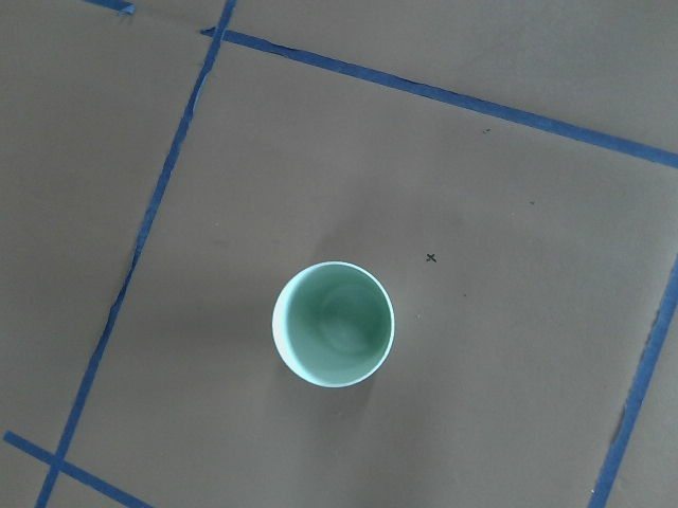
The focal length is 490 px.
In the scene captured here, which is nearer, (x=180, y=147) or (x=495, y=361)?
(x=495, y=361)

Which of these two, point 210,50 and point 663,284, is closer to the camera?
point 663,284

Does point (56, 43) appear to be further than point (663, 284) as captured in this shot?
Yes

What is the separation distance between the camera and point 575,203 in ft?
1.180

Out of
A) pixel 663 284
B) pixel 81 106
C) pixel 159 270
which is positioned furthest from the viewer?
pixel 81 106

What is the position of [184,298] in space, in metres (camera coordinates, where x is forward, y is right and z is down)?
(0.410, -0.130, 0.039)

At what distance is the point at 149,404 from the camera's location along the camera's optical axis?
408 millimetres

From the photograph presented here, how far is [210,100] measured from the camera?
0.421 metres

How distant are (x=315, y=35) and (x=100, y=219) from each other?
24.5 centimetres

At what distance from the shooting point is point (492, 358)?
1.186 ft

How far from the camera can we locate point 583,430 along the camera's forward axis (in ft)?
1.137

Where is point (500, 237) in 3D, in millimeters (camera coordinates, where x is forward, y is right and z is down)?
(368, 120, -11)

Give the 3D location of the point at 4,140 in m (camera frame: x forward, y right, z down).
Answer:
(0.456, -0.314, -0.105)

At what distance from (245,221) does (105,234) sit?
0.129 metres

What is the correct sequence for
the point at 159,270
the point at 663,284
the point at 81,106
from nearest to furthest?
1. the point at 663,284
2. the point at 159,270
3. the point at 81,106

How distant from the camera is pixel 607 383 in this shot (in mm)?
346

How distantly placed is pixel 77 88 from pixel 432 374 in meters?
0.400

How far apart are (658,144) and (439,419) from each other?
0.841ft

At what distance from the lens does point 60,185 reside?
0.441 meters

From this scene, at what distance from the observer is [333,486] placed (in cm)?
37.5

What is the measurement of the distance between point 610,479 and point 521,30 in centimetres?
33.7

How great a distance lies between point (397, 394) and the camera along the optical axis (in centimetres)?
37.2

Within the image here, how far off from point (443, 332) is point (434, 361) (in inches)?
0.88
